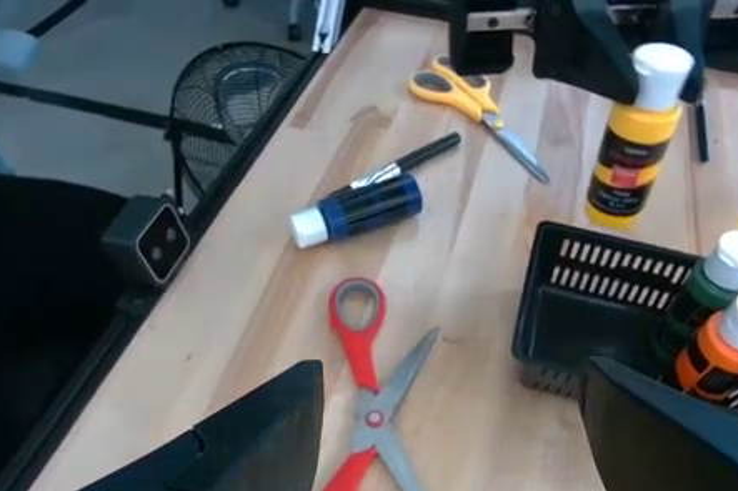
**Question:** Trimming one side off the image so that the white cap at (662, 72) is cut out, which side goes, the right or left?
**Answer:** right

**Question:** Tearing strips off a print of this image starting at its bottom, which of the orange bottle at (730, 340) or the white cap at (662, 72) is torn away first?
**Answer:** the orange bottle

**Question:** Would cropping away the left half of this picture keep the green bottle at (712, 278) in view?
**Answer:** yes

